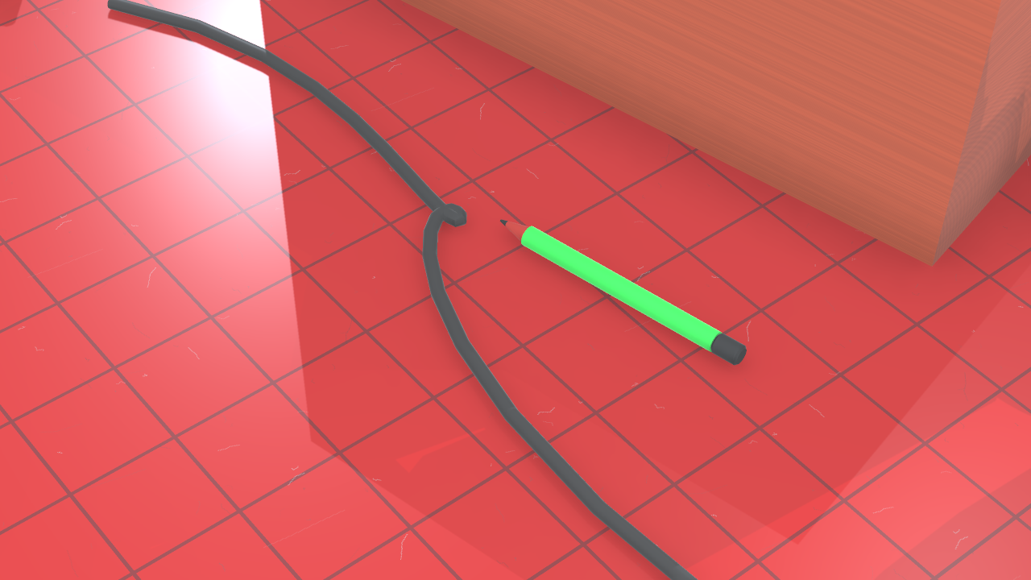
The z-distance from the camera to the surface at x=910, y=542 is 26.9 in.
The segment joining the surface at x=160, y=503 and the pen near x=629, y=292 has a length of 8.3 in.
The depth at the pen near x=629, y=292 is 29.9 in.
The real-world distance between the surface at x=943, y=185 and the surface at x=910, y=542 is approximately 6.2 in.
The surface at x=926, y=104 lies at roughly 29.0 in from the camera.
